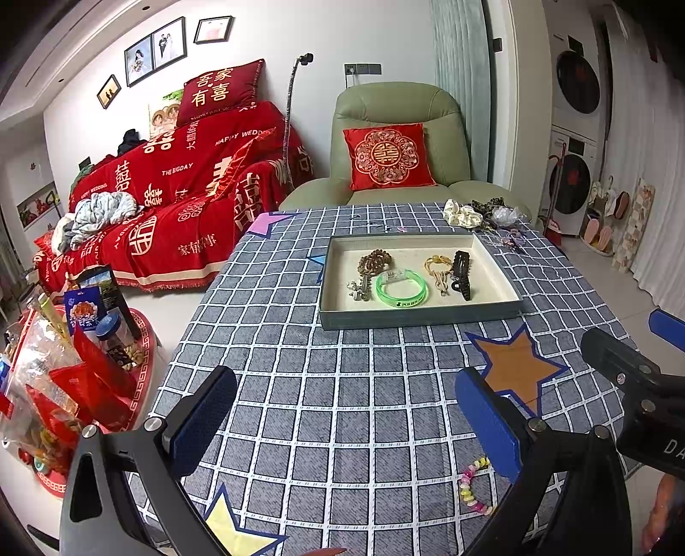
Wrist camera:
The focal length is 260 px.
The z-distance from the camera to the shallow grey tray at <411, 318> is 13.2 inches.
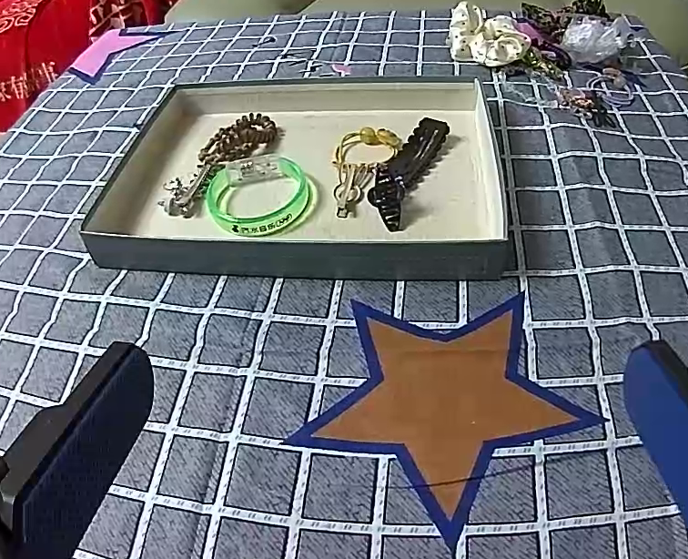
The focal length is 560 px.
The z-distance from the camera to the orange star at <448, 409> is 11.5 inches.
